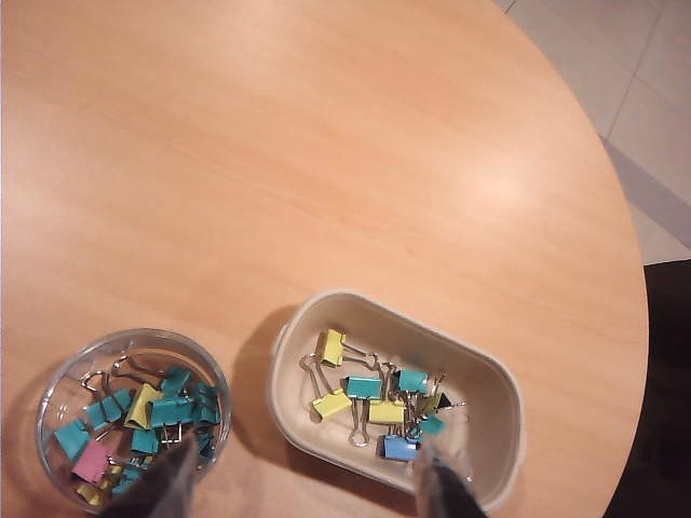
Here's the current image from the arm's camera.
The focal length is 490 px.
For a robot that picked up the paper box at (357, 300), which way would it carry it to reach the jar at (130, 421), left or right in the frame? Left
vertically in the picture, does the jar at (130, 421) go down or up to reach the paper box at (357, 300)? Up
